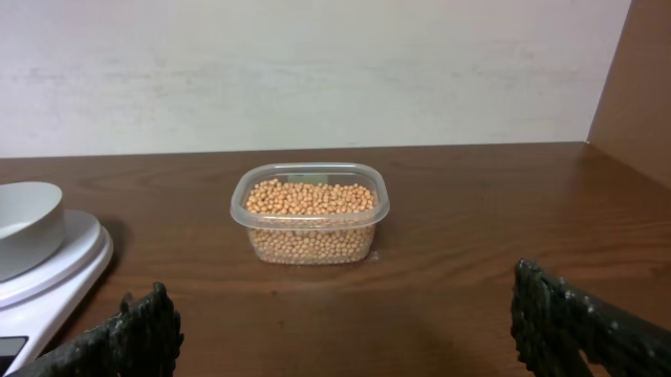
Which side of the scale at (43, 293) would you tap to send it away from the middle of the picture, right or left?
right
In a selfie-style mirrored version of this photo, is the scale at (43, 293) on the right side?
yes
